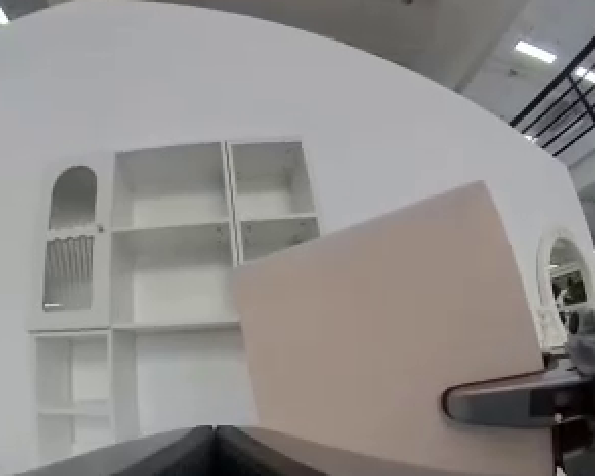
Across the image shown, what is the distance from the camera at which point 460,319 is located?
0.727 feet

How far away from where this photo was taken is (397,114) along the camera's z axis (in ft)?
5.137

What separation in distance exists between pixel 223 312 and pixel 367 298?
34.49 inches

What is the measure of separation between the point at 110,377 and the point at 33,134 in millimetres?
1247

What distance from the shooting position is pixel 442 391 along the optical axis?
0.695 feet

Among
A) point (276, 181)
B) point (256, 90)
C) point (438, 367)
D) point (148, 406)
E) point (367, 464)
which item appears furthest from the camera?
point (256, 90)

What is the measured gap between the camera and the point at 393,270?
0.795 feet

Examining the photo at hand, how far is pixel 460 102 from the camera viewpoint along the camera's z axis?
5.722ft

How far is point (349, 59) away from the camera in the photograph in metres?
1.650

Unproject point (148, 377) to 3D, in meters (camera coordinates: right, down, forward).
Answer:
(-0.495, 0.479, 0.886)

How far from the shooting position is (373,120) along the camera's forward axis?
150.8 centimetres

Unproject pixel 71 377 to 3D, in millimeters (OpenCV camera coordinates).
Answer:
(-783, 492, 814)

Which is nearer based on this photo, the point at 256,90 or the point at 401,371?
the point at 401,371

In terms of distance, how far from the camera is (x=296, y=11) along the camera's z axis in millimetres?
3445

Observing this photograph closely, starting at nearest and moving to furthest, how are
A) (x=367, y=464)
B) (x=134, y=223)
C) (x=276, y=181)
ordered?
(x=367, y=464)
(x=134, y=223)
(x=276, y=181)

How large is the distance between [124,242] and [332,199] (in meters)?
0.828

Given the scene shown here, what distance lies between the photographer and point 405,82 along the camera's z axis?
1.685 meters

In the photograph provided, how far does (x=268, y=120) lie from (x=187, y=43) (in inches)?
27.46

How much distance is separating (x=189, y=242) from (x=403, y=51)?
4.604 metres

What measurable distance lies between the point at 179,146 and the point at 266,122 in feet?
1.691

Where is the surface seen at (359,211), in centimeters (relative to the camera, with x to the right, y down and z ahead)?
(25.6, -11.0, 130.0)

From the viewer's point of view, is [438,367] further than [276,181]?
No

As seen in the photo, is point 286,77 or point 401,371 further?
point 286,77
